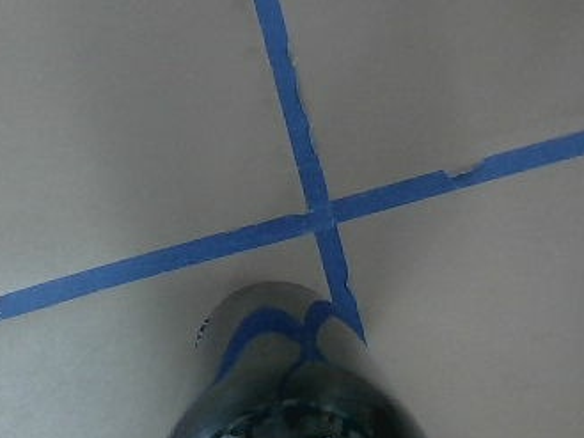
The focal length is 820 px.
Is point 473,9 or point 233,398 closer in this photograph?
point 233,398

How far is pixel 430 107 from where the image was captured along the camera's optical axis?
1.150 feet

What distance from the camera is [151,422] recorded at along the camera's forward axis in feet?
1.156

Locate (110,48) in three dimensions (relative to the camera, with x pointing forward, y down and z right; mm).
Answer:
(338, -69, -74)

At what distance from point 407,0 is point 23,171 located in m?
0.172

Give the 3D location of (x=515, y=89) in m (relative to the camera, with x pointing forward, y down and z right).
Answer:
(0.353, -0.053, 0.092)

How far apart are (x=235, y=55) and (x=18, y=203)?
0.109 meters

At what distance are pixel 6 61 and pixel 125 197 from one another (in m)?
0.073

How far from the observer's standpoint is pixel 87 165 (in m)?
0.341

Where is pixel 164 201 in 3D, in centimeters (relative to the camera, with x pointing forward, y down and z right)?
(34.5, -0.7, -5.4)

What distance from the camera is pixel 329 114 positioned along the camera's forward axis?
347 mm

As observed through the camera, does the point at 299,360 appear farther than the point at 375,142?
No

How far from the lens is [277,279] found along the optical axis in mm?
351

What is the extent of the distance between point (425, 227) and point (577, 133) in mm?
74

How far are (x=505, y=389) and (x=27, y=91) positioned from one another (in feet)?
0.788

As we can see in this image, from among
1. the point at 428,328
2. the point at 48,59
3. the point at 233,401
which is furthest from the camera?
the point at 428,328

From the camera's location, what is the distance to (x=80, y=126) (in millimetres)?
340

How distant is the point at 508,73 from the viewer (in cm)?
35.2

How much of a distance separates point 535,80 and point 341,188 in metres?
0.091

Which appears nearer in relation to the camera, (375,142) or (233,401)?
(233,401)

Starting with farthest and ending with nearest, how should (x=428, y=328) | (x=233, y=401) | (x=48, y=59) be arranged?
(x=428, y=328) → (x=48, y=59) → (x=233, y=401)

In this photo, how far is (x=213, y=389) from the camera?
21.3cm

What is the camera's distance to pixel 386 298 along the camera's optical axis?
0.356 m
